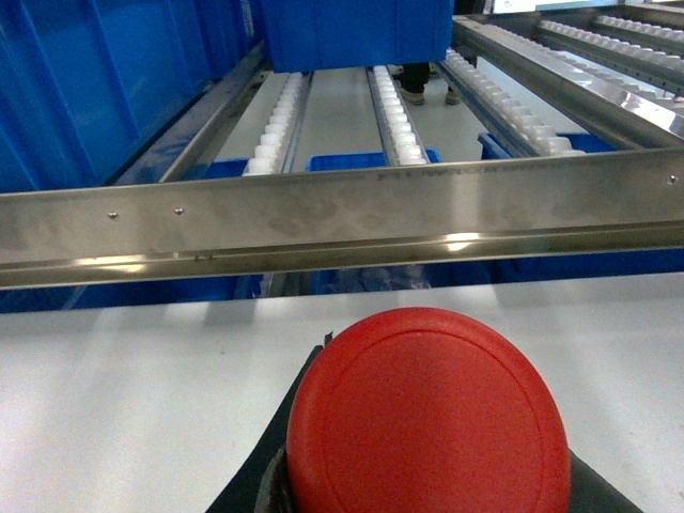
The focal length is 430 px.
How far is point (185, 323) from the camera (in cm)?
47.5
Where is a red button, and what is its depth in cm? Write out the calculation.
Position in the image: (428, 422)
Endpoints: (291, 410), (558, 410)
Apparent size = 558 - 291 = 267 px
True size ≈ 4.1 cm
Depth = focal length · true size / apparent size = 430 · 4.1 / 267 = 6.6 cm
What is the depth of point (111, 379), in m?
0.428
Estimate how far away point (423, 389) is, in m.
0.064
